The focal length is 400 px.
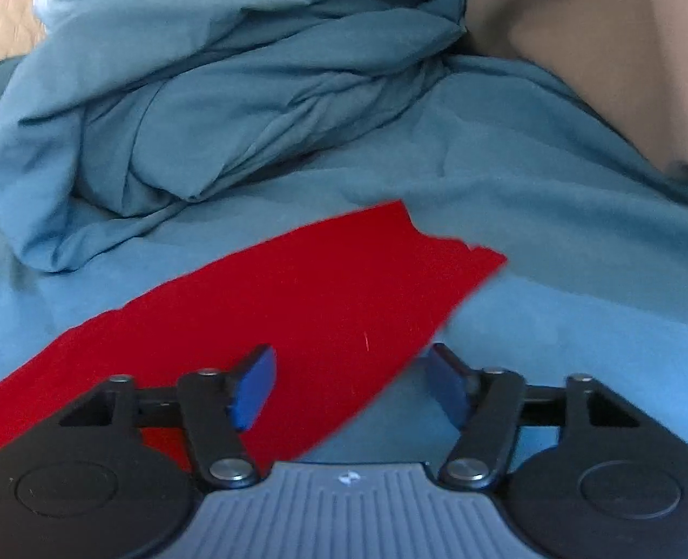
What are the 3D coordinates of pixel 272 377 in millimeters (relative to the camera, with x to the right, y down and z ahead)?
(-23, 32, 126)

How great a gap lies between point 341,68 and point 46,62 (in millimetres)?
243

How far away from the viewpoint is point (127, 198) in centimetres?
26.6

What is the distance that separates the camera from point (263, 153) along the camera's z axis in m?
0.284

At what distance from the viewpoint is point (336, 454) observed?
12.1cm

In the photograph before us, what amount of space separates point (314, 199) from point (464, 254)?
4.91 inches

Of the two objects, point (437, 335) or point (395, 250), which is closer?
point (437, 335)

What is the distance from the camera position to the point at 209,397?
0.278ft

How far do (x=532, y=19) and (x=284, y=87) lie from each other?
248mm

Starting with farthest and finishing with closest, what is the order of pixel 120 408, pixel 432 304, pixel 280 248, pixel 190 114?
pixel 190 114 > pixel 280 248 > pixel 432 304 > pixel 120 408

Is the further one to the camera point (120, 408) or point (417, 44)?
point (417, 44)

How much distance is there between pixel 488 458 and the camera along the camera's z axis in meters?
0.061

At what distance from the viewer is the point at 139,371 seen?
14.4 cm

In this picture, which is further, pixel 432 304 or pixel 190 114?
pixel 190 114

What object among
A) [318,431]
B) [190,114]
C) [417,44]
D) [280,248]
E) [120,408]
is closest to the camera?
[120,408]

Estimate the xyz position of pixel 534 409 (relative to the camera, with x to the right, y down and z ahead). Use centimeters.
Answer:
(4.5, 3.1, 8.5)

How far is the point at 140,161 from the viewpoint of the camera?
0.256m

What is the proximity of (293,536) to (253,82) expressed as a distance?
0.302 m

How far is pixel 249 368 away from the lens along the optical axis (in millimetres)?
107

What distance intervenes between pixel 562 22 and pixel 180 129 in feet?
1.085

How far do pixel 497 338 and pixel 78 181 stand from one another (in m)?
0.300

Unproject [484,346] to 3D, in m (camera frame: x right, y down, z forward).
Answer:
(0.052, 0.025, 0.141)

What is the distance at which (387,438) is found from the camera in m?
0.124
